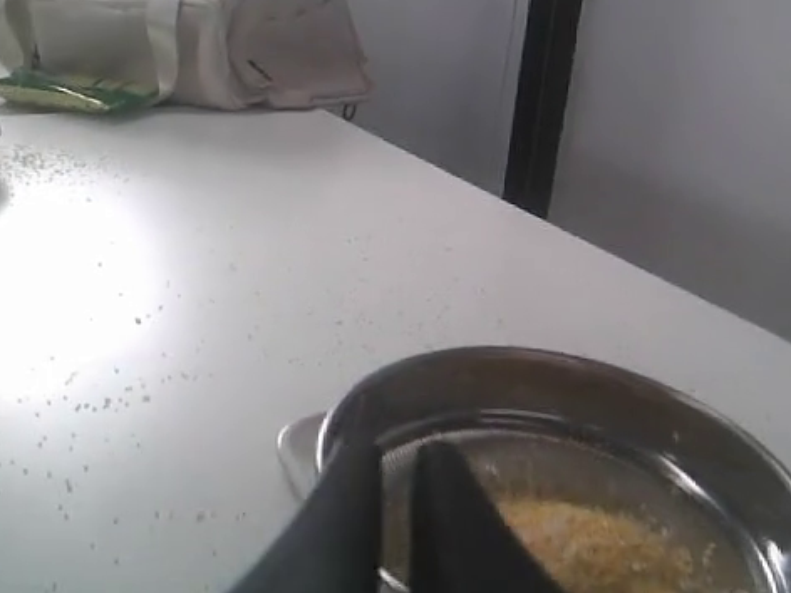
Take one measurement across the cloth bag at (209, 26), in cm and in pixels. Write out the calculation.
Real span ≈ 49.5 cm
Edges: (6, 6), (360, 42)
Span in the image = √((360 − 6)² + (42 − 6)²) = 356 px
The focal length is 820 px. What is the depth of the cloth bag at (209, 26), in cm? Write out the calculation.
Depth = focal length × real span ÷ span in the image = 820 × 49.5 ÷ 356 = 114.0 cm
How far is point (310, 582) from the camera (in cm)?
7.8
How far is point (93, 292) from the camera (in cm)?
62.1
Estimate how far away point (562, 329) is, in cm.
60.8
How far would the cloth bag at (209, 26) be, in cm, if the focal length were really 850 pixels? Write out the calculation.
Depth = focal length × real span ÷ span in the image = 850 × 49.5 ÷ 356 = 118.2 cm
